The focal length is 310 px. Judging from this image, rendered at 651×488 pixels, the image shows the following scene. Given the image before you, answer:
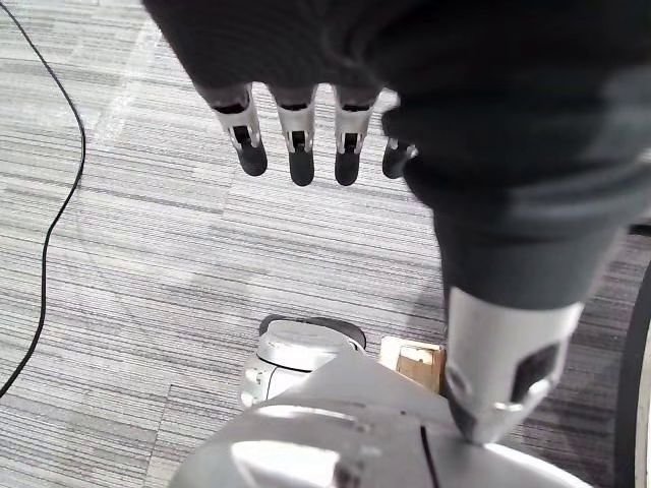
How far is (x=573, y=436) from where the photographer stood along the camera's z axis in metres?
0.55

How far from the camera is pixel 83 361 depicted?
58.3 centimetres

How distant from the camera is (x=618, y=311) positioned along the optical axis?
23.65 inches

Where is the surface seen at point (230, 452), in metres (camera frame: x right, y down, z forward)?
(-0.037, 0.071, 0.109)

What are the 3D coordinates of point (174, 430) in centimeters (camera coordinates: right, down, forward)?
(-28.3, 31.4, 54.8)

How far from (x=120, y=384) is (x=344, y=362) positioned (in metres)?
0.57

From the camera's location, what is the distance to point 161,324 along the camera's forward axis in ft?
1.95

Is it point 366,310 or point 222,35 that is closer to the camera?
point 222,35

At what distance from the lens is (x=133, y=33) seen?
768 mm

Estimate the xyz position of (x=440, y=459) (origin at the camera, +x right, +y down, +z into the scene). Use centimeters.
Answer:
(3.4, 6.6, 9.9)

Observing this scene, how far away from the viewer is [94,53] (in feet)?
2.49

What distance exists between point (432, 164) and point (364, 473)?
95 millimetres

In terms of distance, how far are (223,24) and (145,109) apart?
2.675ft

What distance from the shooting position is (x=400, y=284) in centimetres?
60.3

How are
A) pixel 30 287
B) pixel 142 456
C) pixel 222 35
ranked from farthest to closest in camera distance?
1. pixel 30 287
2. pixel 142 456
3. pixel 222 35

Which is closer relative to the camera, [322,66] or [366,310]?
[322,66]

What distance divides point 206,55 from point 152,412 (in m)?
0.66

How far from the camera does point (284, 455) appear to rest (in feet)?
0.35

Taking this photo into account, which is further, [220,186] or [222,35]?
[220,186]

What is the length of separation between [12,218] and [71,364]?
0.35 m

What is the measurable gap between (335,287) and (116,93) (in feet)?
2.27

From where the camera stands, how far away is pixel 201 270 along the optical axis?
2.024 ft

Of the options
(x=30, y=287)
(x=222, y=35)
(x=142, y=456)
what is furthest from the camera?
(x=30, y=287)
